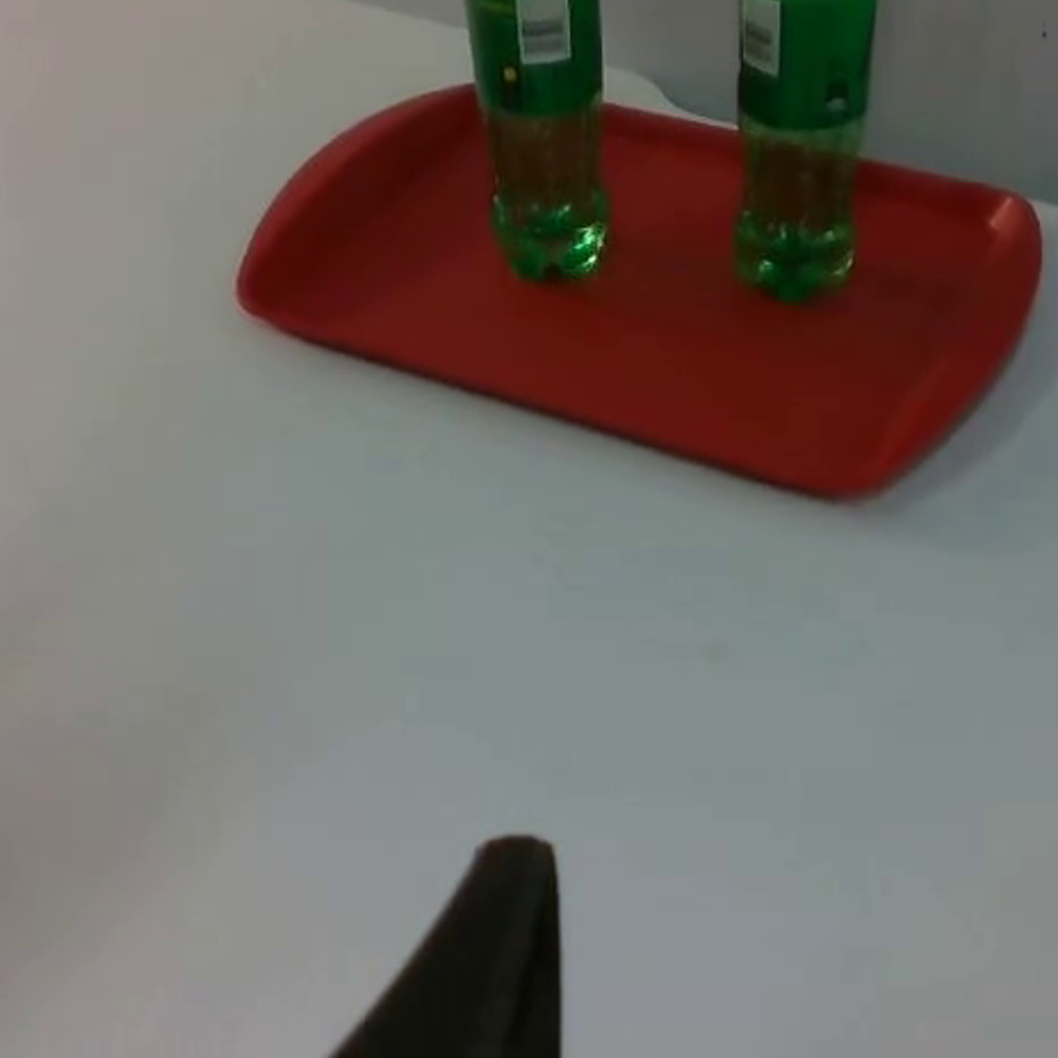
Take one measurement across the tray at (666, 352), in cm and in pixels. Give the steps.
Physical span ≈ 38.1 cm
Edge pixels: (275, 198), (1002, 364)
Apparent span = √((1002 − 275)² + (364 − 198)²) = 746 px
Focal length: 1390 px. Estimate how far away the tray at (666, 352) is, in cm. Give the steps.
Depth = focal length × physical span ÷ apparent span = 1390 × 38.1 ÷ 746 = 71.0 cm
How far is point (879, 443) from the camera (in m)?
0.62
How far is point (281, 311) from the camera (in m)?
0.70
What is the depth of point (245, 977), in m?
0.45
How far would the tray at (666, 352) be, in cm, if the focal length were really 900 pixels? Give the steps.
Depth = focal length × physical span ÷ apparent span = 900 × 38.1 ÷ 746 = 46.0 cm
